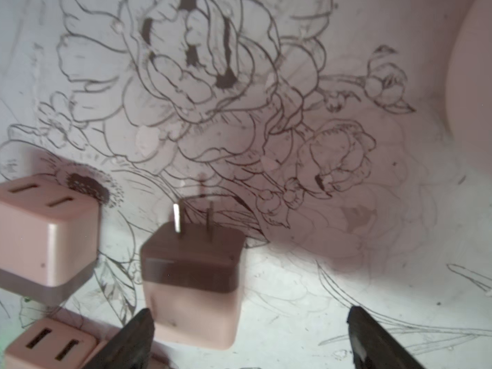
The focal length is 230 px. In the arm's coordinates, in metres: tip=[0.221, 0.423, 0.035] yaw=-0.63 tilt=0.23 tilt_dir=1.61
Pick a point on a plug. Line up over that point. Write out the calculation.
Plug: at (38, 221)
Where the gripper would land: (260, 280)
Offset right in the image ≈ -0.088 m
Offset up in the image ≈ 0.036 m
Image right, in the arm's axes = (cos(yaw), sin(yaw)) = (cos(-0.63), sin(-0.63)) = (0.808, -0.589)
Image up, in the arm's axes = (-sin(yaw), cos(yaw)) = (0.589, 0.808)
Move = offset right * image right + offset up * image up = -0.088 * (0.808, -0.589) + 0.036 * (0.589, 0.808) = (-0.050, 0.081) m
Target = tip + move = (0.221, 0.423) + (-0.050, 0.081) = (0.171, 0.504) m
Distance to move = sqrt((-0.050)^2 + 0.081^2) = 0.095 m
Lined up to begin with (within 0.02 m)? 0.095 >= 0.02, so no
